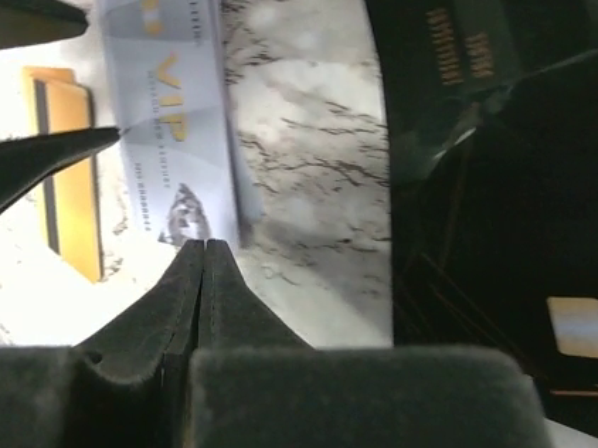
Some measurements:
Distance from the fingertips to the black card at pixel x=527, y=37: 9.0 cm.
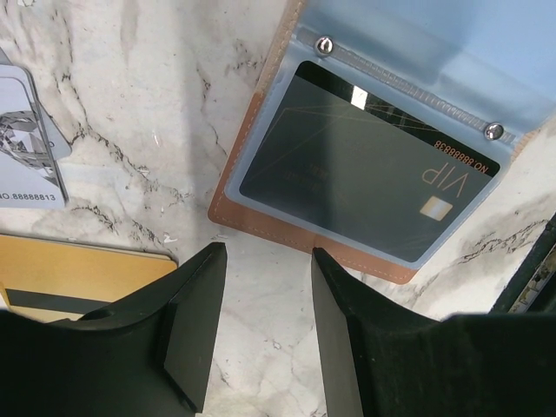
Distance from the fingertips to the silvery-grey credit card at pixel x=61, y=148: 9.3 cm.
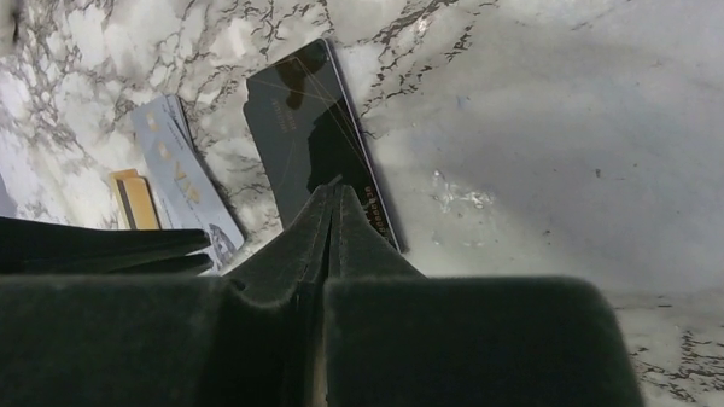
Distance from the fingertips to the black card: 4.9 cm.
